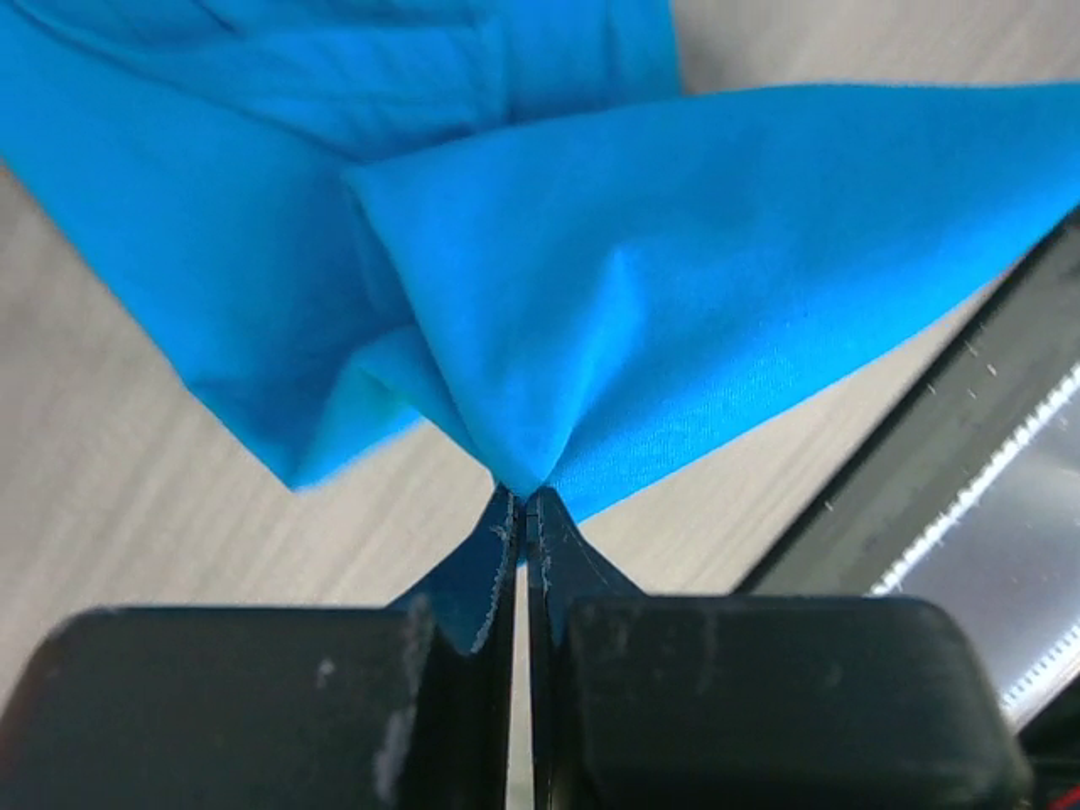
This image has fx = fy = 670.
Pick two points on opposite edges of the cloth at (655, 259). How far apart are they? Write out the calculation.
Real size ≈ 24.6 cm
Edges: (88, 259), (1013, 259)
Size in the image = 1013 − 88 = 925 px
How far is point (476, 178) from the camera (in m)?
0.175
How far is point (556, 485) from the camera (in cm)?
13.5
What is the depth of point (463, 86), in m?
0.205
